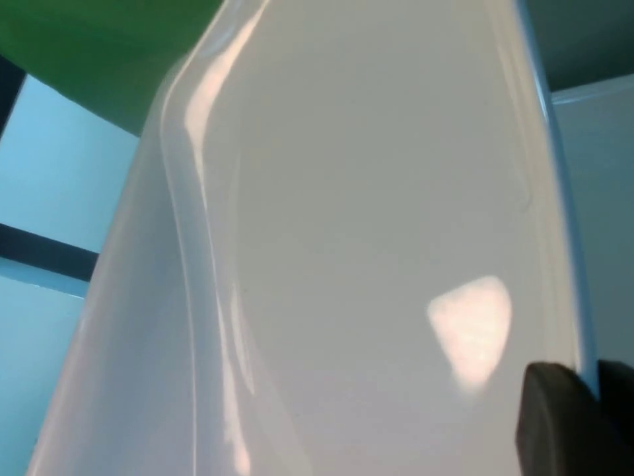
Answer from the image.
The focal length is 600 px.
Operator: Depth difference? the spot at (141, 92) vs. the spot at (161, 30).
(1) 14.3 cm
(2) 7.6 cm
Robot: 2
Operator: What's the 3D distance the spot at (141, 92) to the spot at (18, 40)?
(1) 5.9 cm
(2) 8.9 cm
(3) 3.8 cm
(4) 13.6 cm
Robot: 2
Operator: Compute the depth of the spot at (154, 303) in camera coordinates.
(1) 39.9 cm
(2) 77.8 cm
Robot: 1
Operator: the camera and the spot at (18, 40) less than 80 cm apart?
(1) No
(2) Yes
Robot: 2
